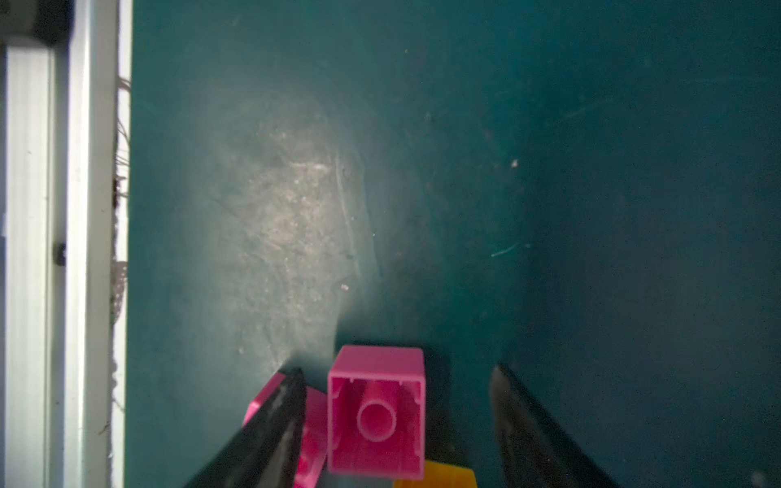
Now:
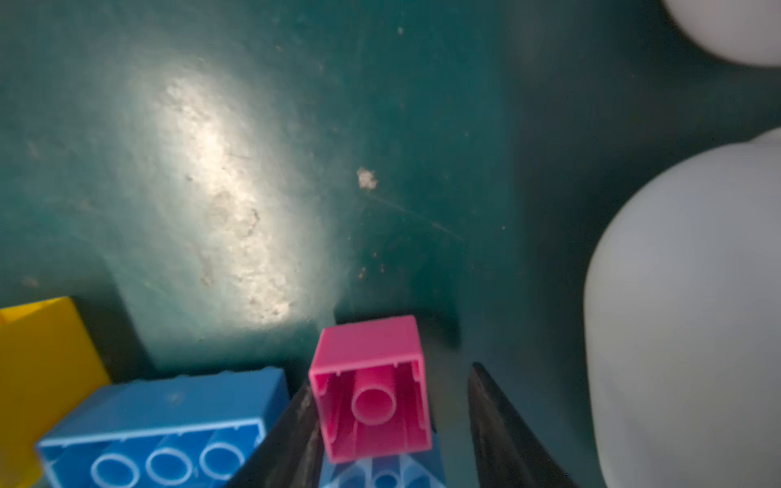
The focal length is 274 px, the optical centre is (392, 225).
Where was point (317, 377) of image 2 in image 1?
on the gripper
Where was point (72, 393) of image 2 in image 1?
out of view
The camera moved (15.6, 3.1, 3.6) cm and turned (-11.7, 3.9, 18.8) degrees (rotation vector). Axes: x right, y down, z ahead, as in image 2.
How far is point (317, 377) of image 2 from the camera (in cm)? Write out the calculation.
In image 1: it moves with the camera, so can't triangulate
Depth ≈ 8.0 cm
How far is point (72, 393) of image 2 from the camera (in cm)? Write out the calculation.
In image 1: out of view, so can't triangulate
Depth ≈ 8.8 cm
